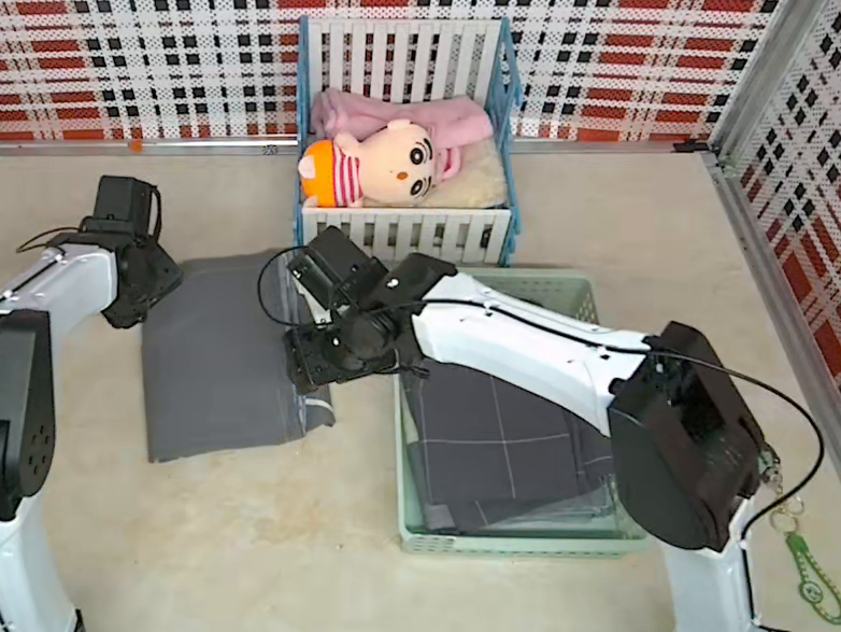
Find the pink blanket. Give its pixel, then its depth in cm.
(335, 113), 108.3 cm
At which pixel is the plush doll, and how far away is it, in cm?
(396, 163), 101.3 cm
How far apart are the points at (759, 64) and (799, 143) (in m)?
0.133
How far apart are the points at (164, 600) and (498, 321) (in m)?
0.491
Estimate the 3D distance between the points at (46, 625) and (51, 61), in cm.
79.8
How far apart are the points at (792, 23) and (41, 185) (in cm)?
110.1
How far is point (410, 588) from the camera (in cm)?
82.4
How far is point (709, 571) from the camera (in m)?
0.549
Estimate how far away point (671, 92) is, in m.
1.213
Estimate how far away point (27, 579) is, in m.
0.590
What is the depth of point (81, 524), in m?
0.894
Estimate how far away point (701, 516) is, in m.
0.505
